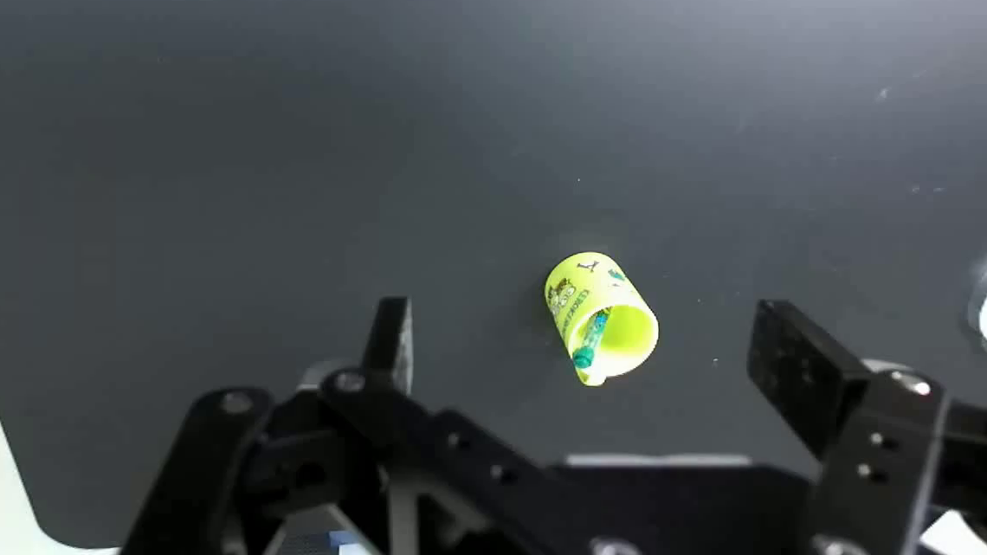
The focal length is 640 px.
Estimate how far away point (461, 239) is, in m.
0.624
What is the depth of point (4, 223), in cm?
55.3
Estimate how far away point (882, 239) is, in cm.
70.0
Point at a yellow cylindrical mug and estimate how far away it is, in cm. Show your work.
Pixel: (587, 289)
Edge pixels: (574, 254), (628, 370)
Apparent size = sqrt((628 - 574)**2 + (370 - 254)**2) = 128 px
Real size ~ 12.5 cm
Depth = focal length * real size / apparent size = 640 * 12.5 / 128 = 62.5 cm
